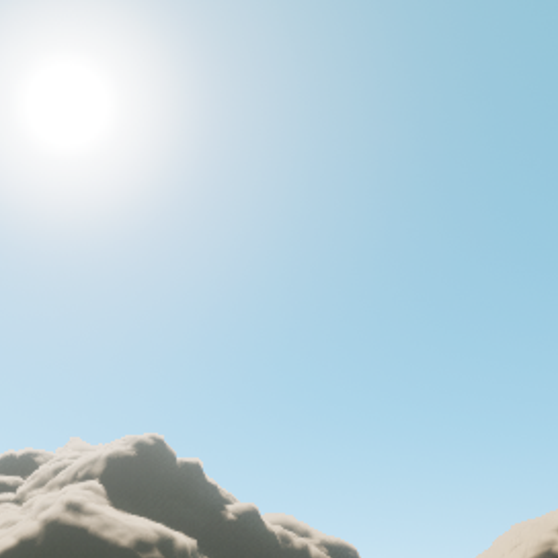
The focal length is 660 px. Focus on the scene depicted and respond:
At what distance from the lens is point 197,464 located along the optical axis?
2309 inches

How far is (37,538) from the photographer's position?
34.4 metres

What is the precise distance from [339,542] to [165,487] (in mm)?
20467

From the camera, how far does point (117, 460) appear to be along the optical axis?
4787 centimetres

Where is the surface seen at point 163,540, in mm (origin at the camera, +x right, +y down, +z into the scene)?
(-7208, 16620, 37745)

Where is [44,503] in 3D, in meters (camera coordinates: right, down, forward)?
(-15.04, 14.70, 38.46)

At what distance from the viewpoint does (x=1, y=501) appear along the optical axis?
47295 millimetres

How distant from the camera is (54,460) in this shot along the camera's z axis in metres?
54.4

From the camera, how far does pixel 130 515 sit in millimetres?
39845

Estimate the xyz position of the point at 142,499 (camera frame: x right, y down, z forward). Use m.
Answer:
(-10.30, 17.06, 46.13)

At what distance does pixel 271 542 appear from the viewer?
183 ft

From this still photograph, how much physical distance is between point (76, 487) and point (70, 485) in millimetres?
2354

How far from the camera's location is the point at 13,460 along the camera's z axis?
5807cm

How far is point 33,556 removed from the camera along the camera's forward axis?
33.2 metres
